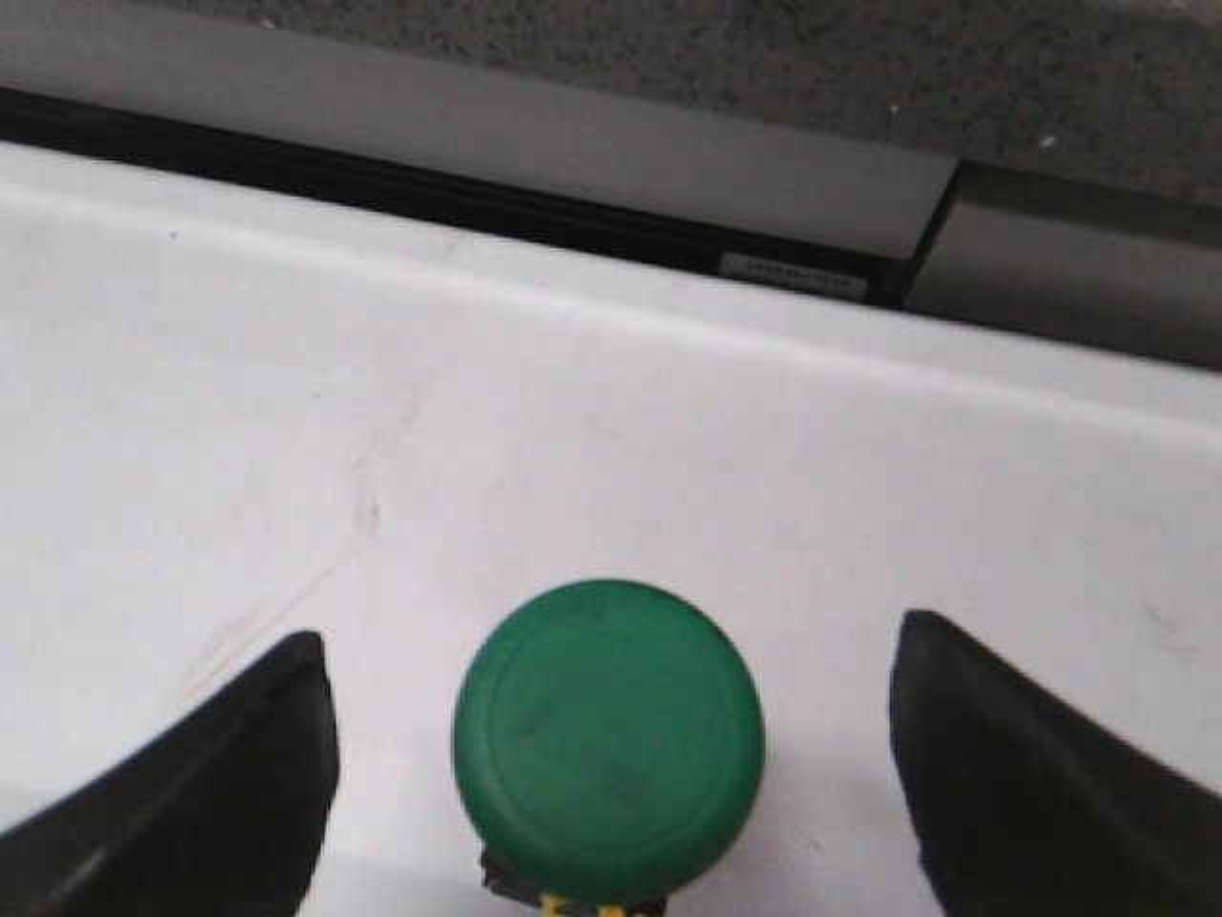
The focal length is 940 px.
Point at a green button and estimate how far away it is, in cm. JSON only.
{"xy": [608, 730], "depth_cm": 11.4}
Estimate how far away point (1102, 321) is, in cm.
24.7
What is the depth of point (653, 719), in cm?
11.5
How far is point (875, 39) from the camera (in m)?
0.175
